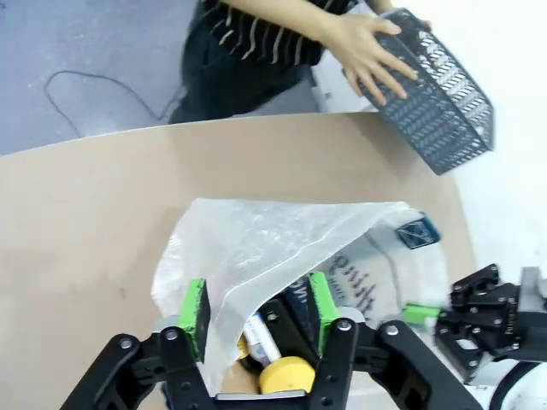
> Which is more close to camera, the spot at pixel x=258, y=186 or the spot at pixel x=51, y=44?
spot at pixel x=258, y=186
> distance camera the spot at pixel x=462, y=297
Give it in m. No need to be exact.
0.24
> Determine the additional camera distance of the spot at pixel x=61, y=95 over the spot at pixel x=67, y=219. Give it in m. No need to be exact.
0.79
> What's the 3D distance the spot at pixel x=67, y=219 to the spot at pixel x=62, y=363, in m? No need to be exact.
0.16
> what is distance between the spot at pixel x=97, y=245 and the spot at pixel x=462, y=297
Give it in m. No need to be exact.
0.38
> Is the spot at pixel x=62, y=363 more distant from the camera than 0.1 m?
yes
